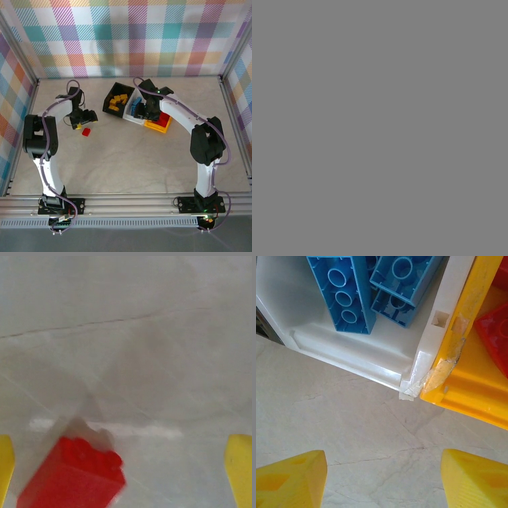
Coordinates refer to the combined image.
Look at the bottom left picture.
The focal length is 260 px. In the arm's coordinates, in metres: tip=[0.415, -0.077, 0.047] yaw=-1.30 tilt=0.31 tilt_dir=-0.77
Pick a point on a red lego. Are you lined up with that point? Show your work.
Red lego: at (73, 482)
Spot straight below the gripper: (104, 415)
Offset right in the image ≈ -0.017 m
Offset up in the image ≈ -0.020 m
Image right, in the arm's axes = (cos(yaw), sin(yaw)) = (cos(-1.30), sin(-1.30)) = (0.267, -0.964)
Image up, in the arm's axes = (-sin(yaw), cos(yaw)) = (0.964, 0.267)
Move = offset right × image right + offset up × image up = -0.017 × (0.267, -0.964) + (-0.020) × (0.964, 0.267) = (-0.024, 0.011) m
New position = tip + move = (0.415, -0.077) + (-0.024, 0.011) = (0.391, -0.066) m
Distance to move = √((-0.024)² + 0.011²) = 0.026 m
Lined up (within 0.02 m)? 0.026 ≥ 0.02, so no
